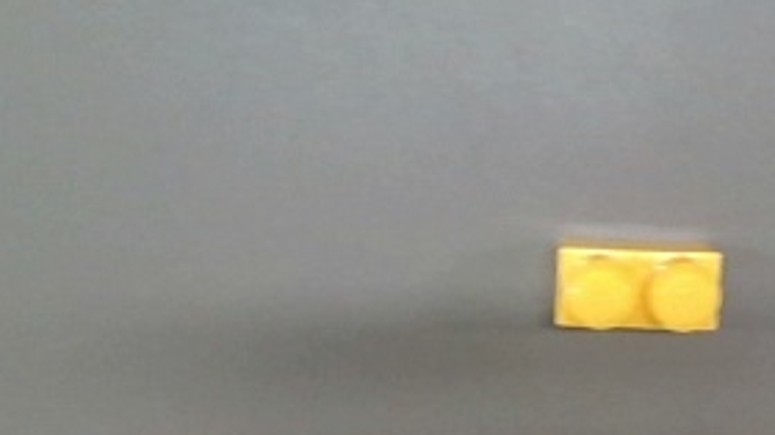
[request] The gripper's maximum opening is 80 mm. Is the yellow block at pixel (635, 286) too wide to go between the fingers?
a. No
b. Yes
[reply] a
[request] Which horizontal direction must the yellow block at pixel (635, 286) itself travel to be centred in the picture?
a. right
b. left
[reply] b
